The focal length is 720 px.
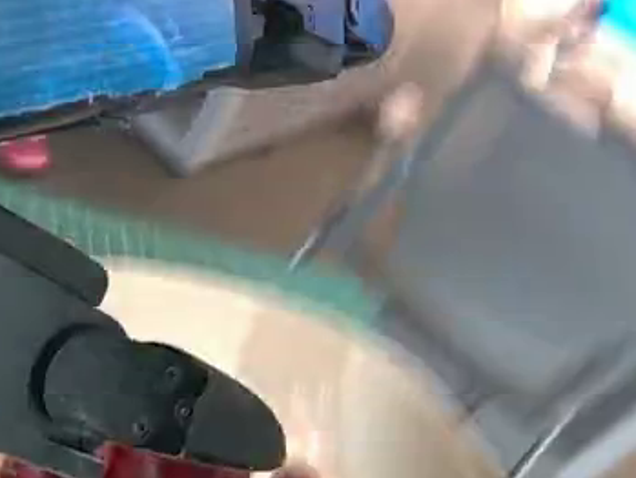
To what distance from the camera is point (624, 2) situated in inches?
43.82

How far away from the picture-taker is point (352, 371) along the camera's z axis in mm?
306

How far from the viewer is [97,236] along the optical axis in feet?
1.23

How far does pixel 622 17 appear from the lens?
1.12 metres

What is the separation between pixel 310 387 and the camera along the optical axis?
0.992ft

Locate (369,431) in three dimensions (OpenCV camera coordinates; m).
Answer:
(0.021, 0.081, 0.306)

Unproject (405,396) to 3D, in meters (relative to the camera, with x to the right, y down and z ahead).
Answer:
(0.036, 0.066, 0.307)

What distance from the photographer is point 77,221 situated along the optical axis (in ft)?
1.23

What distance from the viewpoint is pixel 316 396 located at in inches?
11.91

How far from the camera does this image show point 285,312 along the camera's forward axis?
296 millimetres

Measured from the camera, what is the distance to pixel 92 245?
365mm
